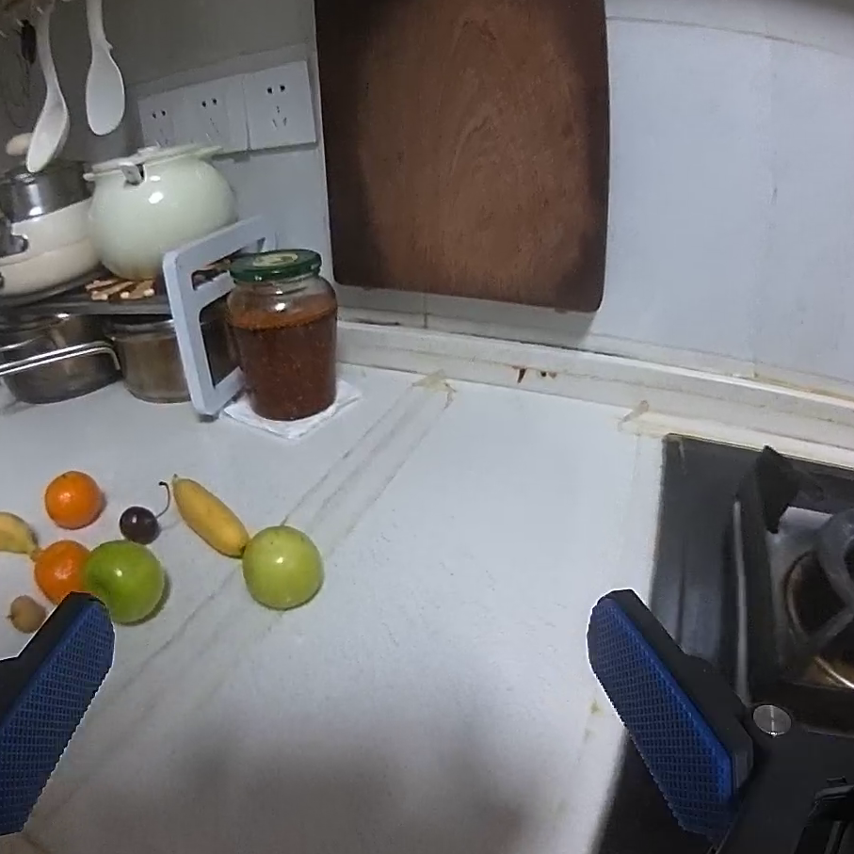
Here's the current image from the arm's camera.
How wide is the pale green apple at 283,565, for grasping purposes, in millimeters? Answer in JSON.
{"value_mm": 49}
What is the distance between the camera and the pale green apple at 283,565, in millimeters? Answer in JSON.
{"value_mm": 327}
